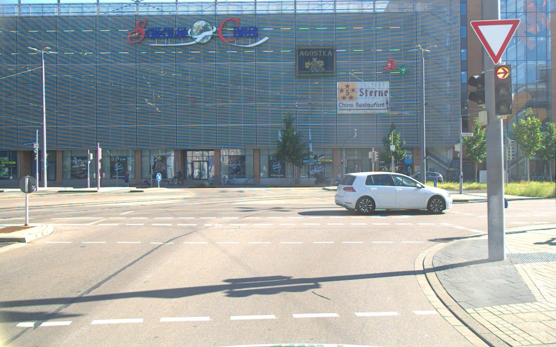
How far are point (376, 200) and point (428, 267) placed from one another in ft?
28.3

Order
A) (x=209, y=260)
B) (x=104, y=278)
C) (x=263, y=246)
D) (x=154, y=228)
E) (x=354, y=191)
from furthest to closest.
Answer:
(x=354, y=191)
(x=154, y=228)
(x=263, y=246)
(x=209, y=260)
(x=104, y=278)

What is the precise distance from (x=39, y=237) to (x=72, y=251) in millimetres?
1800

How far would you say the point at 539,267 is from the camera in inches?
285

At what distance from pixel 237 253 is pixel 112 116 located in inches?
2326

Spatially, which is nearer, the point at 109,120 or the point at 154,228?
the point at 154,228

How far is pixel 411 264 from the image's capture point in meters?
7.95

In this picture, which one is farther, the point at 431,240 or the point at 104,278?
the point at 431,240

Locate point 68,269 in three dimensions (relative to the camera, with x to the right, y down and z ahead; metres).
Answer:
(-3.26, 1.43, 7.12)

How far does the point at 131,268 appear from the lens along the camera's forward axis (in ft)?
23.6

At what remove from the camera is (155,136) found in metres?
62.9

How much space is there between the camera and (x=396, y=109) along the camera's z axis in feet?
205

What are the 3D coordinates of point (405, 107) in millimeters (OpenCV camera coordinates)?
(16481, -8076, 62745)

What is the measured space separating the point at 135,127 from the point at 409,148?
36924 millimetres

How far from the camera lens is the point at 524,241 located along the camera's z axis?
396 inches

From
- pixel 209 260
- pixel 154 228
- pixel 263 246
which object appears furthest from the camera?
pixel 154 228

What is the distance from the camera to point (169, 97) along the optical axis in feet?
206

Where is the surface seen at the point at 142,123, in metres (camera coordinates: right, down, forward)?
(-18.77, -6.12, 62.87)

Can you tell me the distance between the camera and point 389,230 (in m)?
12.2

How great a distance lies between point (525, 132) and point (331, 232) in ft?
128

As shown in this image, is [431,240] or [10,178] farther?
[10,178]

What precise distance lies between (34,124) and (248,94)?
29.2m

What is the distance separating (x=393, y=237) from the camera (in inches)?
431
